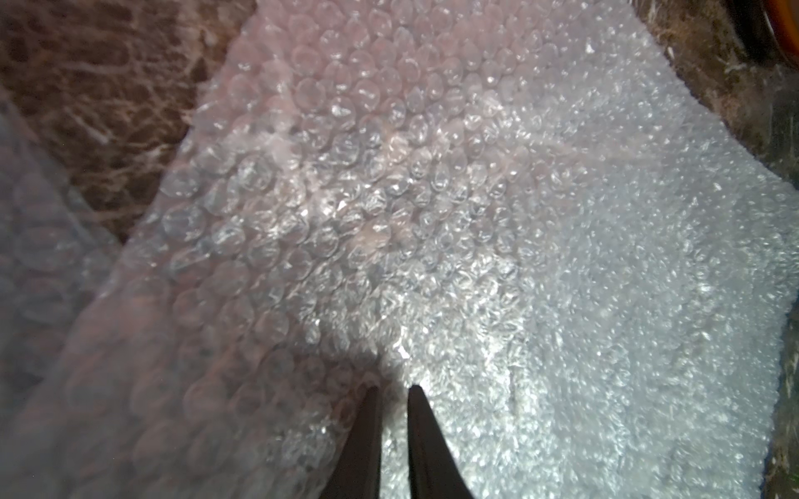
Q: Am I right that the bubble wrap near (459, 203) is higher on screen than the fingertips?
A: yes
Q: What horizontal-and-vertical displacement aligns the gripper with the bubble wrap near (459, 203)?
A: right 3 centimetres and up 5 centimetres
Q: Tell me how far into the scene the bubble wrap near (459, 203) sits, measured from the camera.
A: 12 centimetres
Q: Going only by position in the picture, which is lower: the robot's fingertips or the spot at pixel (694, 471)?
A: the spot at pixel (694, 471)
